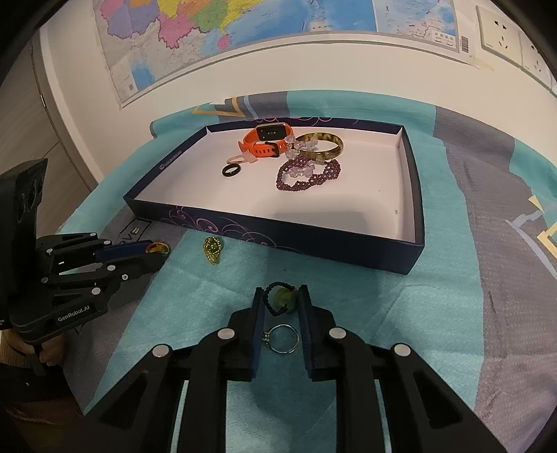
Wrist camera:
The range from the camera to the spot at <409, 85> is 222 mm.
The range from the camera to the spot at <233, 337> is 75 mm.
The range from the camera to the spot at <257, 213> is 184 mm.
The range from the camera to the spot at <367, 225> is 153 mm.
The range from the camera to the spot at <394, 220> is 152 mm.
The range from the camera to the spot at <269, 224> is 134 mm.
